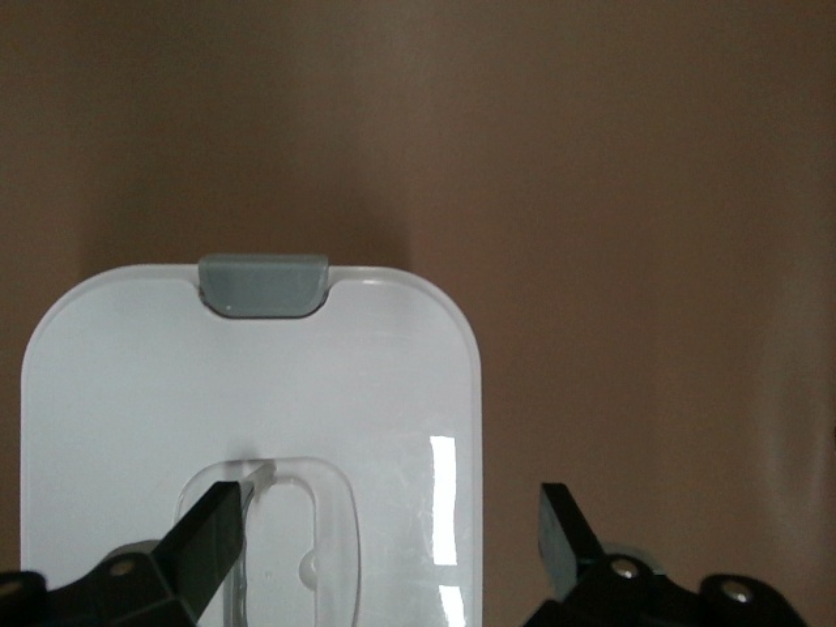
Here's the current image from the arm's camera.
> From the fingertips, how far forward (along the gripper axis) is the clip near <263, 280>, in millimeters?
100
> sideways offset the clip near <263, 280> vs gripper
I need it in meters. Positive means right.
-0.071
